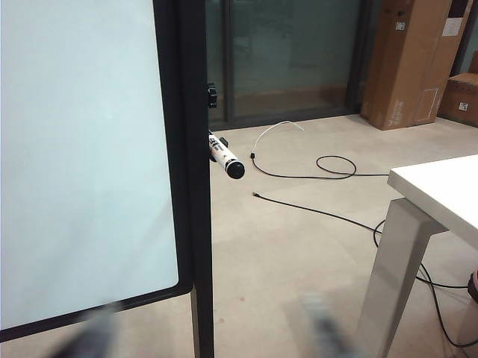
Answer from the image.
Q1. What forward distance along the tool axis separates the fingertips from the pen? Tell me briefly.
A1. About 19.2 cm, forward only.

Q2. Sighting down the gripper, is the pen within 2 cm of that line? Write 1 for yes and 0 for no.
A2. 0

